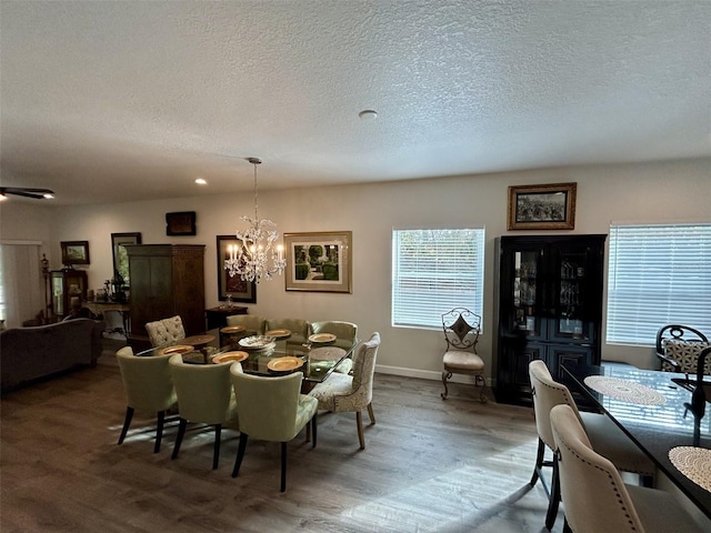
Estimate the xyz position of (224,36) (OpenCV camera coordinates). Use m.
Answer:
(-0.60, -1.06, 1.31)

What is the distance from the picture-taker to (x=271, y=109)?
6.53 ft

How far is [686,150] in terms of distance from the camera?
282 centimetres

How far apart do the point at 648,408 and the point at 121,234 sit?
7.70 m

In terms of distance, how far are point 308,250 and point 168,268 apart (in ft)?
7.31

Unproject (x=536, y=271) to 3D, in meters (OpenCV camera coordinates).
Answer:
(2.07, 0.06, 3.26)

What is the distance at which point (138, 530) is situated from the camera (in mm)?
1817

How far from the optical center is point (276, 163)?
3244 mm

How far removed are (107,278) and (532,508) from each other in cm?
772

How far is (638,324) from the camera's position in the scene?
3.34 meters

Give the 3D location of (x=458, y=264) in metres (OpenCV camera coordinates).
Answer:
(1.41, -0.02, 3.91)

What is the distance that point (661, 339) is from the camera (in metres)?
3.15

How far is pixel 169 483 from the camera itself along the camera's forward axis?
2.19 m

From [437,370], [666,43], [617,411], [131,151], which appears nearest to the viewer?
[666,43]

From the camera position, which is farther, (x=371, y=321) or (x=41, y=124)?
(x=371, y=321)

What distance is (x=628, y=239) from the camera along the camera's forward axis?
3.32 meters

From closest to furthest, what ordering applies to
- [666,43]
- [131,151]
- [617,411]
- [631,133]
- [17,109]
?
[666,43], [617,411], [17,109], [631,133], [131,151]

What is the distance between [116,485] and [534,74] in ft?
13.1

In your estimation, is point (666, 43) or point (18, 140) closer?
point (666, 43)

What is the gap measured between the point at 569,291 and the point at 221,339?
403cm

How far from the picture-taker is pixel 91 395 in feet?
11.6

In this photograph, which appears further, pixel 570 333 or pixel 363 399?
pixel 570 333

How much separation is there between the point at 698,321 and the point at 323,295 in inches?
178
